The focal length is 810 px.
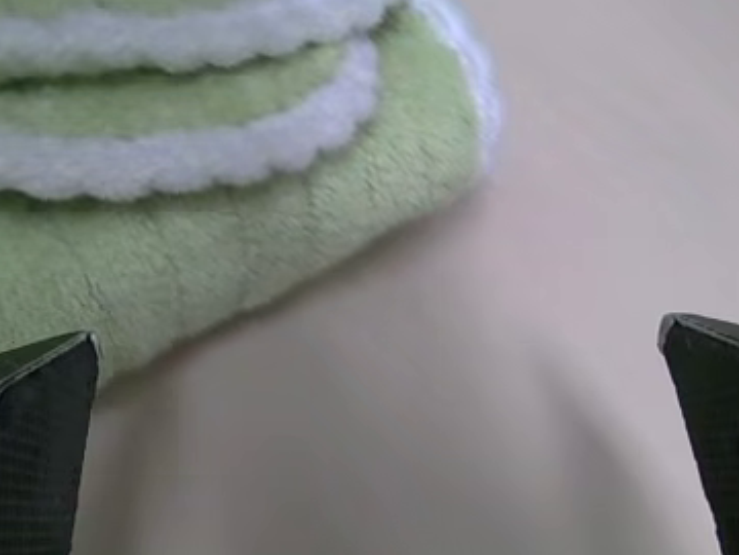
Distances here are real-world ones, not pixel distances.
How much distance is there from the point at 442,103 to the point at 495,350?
0.154ft

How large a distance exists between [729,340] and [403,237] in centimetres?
7.6

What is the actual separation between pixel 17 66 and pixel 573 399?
0.11 meters

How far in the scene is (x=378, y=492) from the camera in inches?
4.91

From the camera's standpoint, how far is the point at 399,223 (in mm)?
160

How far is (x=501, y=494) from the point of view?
0.434 ft

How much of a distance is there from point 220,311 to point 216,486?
0.03 metres

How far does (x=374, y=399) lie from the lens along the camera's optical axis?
134 mm

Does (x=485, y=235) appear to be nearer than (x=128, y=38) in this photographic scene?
No

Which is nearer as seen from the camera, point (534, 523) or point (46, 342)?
point (46, 342)

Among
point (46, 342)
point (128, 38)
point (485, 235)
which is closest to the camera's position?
point (46, 342)

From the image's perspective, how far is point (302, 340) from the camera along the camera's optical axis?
13.5cm

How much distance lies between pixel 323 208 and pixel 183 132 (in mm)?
27

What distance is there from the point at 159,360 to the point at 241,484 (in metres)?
0.02

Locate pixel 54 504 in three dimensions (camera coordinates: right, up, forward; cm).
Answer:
(-3.2, -2.3, 8.0)

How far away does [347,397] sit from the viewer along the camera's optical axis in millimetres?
132

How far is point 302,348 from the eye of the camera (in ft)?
0.44

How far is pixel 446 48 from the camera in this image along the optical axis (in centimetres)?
16.2

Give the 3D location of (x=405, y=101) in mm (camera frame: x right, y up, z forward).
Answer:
(6, 32, 150)

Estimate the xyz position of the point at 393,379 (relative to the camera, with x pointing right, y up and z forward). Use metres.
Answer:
(0.004, -0.017, 0.138)

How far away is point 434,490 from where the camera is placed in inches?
5.06

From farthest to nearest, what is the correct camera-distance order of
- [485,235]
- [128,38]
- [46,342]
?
[485,235], [128,38], [46,342]
